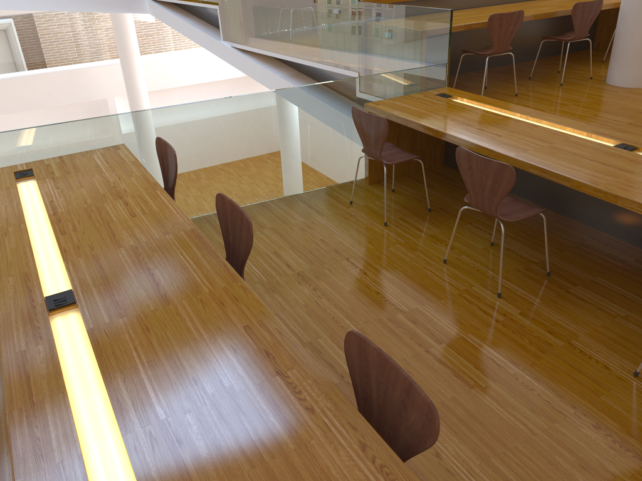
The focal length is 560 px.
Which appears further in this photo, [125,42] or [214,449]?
[125,42]

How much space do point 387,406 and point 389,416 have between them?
3 centimetres

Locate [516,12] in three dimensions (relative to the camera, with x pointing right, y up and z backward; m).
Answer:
(1.55, 1.81, -4.39)

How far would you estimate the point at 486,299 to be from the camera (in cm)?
280

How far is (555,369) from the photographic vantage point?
2.33m

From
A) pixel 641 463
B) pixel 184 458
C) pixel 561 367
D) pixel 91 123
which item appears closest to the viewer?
pixel 184 458

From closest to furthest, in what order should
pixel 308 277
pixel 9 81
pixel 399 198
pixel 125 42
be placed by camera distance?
pixel 308 277
pixel 399 198
pixel 125 42
pixel 9 81

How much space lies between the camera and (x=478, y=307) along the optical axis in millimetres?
2734

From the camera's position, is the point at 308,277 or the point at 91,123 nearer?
the point at 308,277

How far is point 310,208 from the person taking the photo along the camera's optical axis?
384 centimetres

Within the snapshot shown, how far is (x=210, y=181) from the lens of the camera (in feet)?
12.2

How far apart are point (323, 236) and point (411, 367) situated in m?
1.28

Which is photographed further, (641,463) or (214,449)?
(641,463)

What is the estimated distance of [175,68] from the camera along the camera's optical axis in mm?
13852

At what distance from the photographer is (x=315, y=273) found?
309 centimetres

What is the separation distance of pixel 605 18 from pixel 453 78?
88.6 inches

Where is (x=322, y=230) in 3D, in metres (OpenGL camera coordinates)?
(0.01, 0.06, -3.54)

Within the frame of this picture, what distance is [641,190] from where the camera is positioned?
242 centimetres

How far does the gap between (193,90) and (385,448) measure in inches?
575

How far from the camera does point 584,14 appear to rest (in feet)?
15.7

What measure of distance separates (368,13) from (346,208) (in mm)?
1956

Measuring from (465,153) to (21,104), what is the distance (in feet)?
41.1

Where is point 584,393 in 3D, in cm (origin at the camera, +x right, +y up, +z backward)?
(104, -61, -220)
